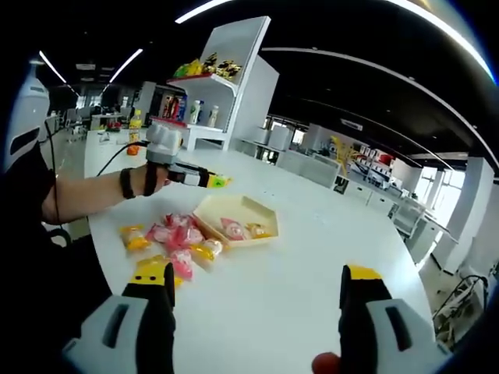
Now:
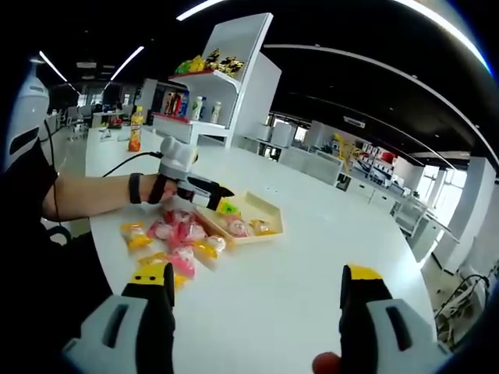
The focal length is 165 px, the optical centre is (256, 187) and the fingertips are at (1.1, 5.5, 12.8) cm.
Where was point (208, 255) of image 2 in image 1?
[205, 258]
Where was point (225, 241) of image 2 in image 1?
[222, 245]
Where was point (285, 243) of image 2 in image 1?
[282, 246]
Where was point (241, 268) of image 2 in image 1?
[237, 270]
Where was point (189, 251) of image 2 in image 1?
[186, 254]
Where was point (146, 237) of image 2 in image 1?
[144, 239]
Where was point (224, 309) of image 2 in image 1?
[221, 310]
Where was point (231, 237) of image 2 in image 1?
[227, 240]
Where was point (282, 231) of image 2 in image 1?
[278, 234]
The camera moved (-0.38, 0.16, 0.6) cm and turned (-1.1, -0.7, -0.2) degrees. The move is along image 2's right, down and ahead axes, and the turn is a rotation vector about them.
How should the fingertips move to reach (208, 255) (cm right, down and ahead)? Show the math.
Match in image 1: (205, 258)
Lens distortion: small
Corrected for the turn = (205, 258) rotated by (1.1, 0.7, 0.2) degrees = (207, 254)
Disparity in x = 207 - 208 = -1 px, too small to triangulate
Estimated depth ~ 24.2 cm
Right of the camera ~ -7.8 cm
Down from the camera ~ 11.1 cm
Offset = (right, down, depth) - fingertips = (-7.8, 11.1, 24.2) - (1.1, 5.5, 12.8) = (-8.9, 5.6, 11.4) cm
If I closed now, would that point be between the fingertips? no
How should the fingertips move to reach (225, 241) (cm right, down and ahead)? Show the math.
Match in image 1: (222, 245)
Lens distortion: small
Corrected for the turn = (222, 245) rotated by (1.1, 0.7, 0.2) degrees = (224, 241)
Disparity in x = 224 - 225 = -1 px, too small to triangulate
Estimated depth ~ 28.6 cm
Right of the camera ~ -5.6 cm
Down from the camera ~ 10.0 cm
Offset = (right, down, depth) - fingertips = (-5.6, 10.0, 28.6) - (1.1, 5.5, 12.8) = (-6.7, 4.5, 15.8) cm
If I closed now, would that point be between the fingertips? no
